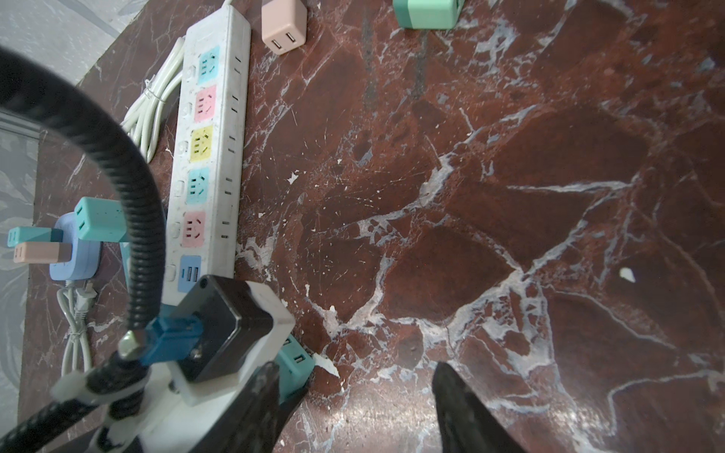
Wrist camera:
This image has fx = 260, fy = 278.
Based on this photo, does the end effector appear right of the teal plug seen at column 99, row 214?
yep

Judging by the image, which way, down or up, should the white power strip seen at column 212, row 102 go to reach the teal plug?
down

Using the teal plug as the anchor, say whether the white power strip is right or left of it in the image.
right

